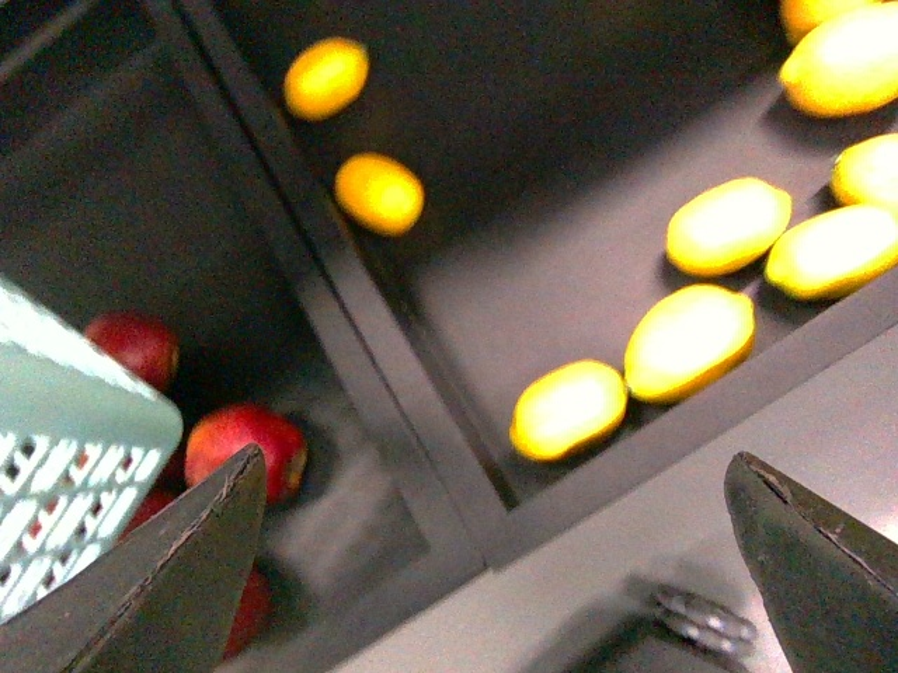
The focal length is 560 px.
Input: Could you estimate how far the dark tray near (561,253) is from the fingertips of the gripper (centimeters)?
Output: Around 36 cm, I'd say.
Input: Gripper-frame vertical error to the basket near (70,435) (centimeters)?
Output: It's 8 cm down.
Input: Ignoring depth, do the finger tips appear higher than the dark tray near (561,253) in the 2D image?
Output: No.
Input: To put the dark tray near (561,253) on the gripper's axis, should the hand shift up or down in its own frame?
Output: Go down.
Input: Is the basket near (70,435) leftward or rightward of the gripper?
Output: Easy: left.
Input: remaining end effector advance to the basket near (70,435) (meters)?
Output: Approx. 0.11 m.
